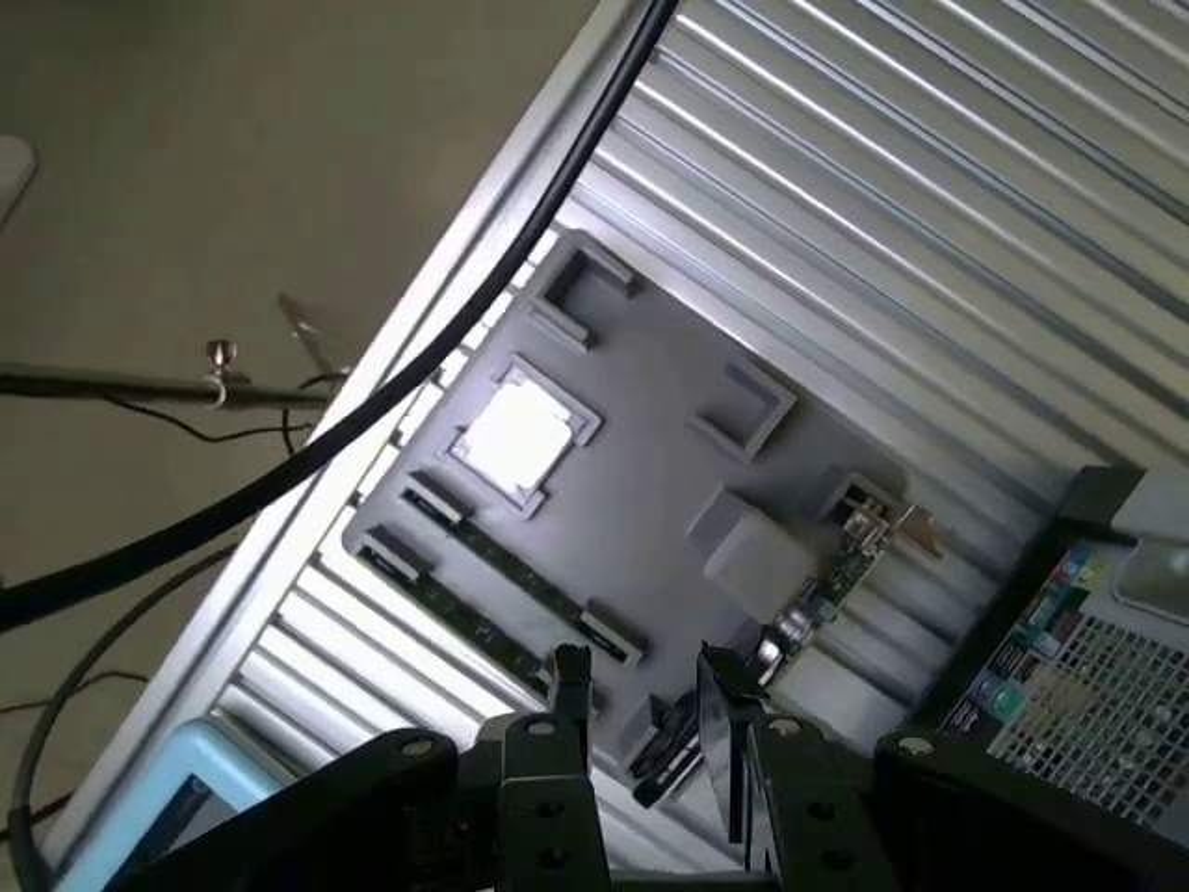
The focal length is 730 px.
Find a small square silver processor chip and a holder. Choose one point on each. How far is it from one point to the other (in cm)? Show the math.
Small square silver processor chip: at (511, 435), depth ≈ 36.2 cm
Holder: at (649, 502), depth ≈ 37.2 cm
Gap in the image plane ≈ 7.6 cm
Depth gap = 37.2 − 36.2 = 1.0 cm
Distance = √(gap in the image plane² + depth gap²) = √(7.6² + 1.0²) = 7.7 cm
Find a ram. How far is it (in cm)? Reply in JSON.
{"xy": [521, 575], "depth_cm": 36.4}
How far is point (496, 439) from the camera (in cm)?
36.3
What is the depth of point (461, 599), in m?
0.380
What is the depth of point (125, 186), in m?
1.295
